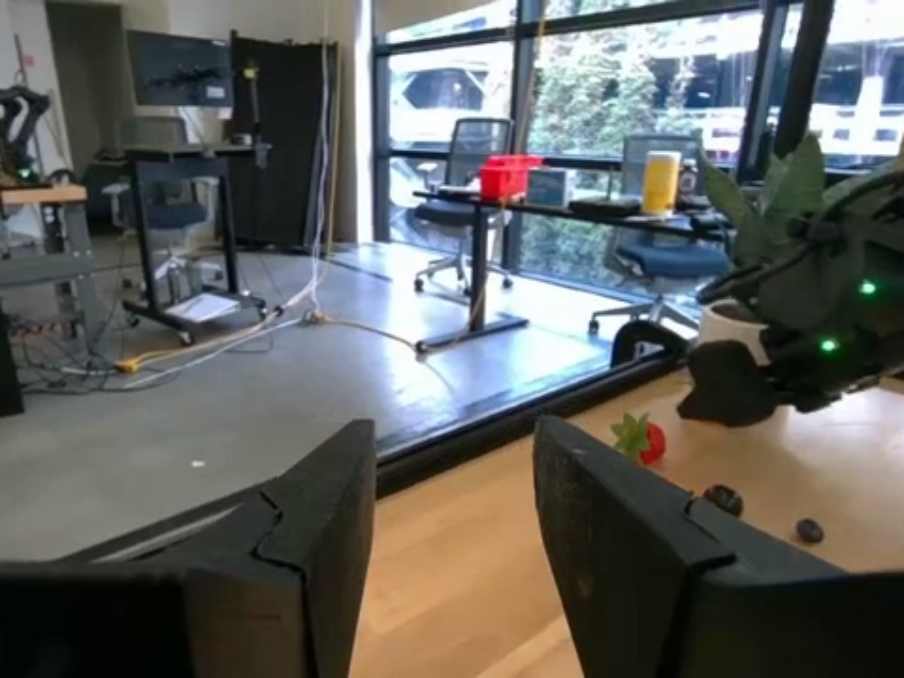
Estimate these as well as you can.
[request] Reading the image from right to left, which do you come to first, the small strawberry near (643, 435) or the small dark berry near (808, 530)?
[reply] The small dark berry
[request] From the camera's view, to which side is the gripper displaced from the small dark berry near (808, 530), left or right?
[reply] Left
